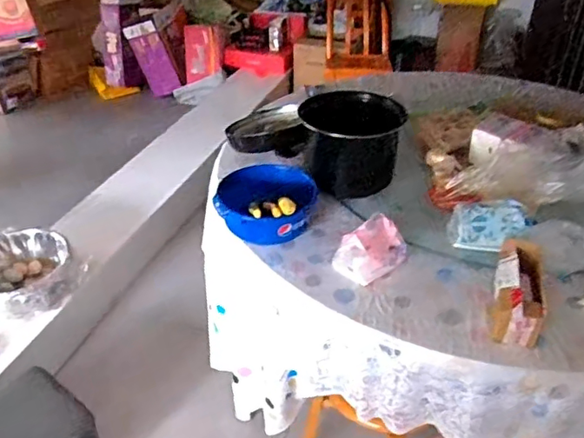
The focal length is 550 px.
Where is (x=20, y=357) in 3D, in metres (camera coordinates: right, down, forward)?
(-0.739, 0.377, 1.518)

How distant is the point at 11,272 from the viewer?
1.728 meters

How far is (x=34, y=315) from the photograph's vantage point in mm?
1568

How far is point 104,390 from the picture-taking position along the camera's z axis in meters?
1.530

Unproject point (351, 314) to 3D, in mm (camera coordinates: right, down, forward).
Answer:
(101, 162, 939)

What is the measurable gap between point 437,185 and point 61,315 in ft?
3.812

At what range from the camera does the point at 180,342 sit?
65.96 inches

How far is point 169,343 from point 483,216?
41.10 inches

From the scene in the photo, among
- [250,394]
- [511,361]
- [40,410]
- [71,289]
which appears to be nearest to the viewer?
[511,361]

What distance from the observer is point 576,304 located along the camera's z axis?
944 mm

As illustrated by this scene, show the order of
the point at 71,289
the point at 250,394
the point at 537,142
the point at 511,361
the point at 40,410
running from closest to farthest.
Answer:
the point at 511,361
the point at 537,142
the point at 250,394
the point at 40,410
the point at 71,289

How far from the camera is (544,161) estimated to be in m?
1.096

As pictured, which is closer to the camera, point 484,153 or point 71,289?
point 484,153

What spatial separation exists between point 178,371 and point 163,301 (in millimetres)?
273

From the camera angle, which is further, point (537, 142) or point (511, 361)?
point (537, 142)

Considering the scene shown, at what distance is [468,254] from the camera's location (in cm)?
104.1

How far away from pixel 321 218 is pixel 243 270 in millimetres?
193

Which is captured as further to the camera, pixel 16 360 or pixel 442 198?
pixel 16 360

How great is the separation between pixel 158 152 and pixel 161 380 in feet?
4.926

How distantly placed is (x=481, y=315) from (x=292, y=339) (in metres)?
0.349

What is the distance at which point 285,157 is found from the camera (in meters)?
1.335

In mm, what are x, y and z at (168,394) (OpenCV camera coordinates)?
(-347, 493, 1555)

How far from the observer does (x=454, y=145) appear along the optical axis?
1.303m
